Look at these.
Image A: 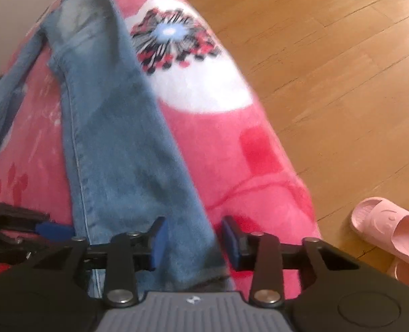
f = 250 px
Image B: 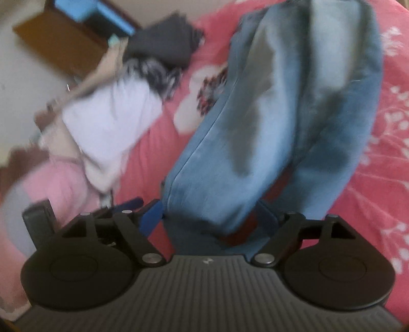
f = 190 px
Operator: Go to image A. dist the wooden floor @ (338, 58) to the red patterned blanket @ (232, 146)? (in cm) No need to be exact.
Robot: 71 centimeters
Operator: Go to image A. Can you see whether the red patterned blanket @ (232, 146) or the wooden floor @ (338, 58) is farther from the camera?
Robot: the wooden floor
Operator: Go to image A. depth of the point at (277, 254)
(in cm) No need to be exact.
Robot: 8 centimeters
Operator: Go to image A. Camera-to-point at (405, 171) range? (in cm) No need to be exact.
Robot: 49 centimeters
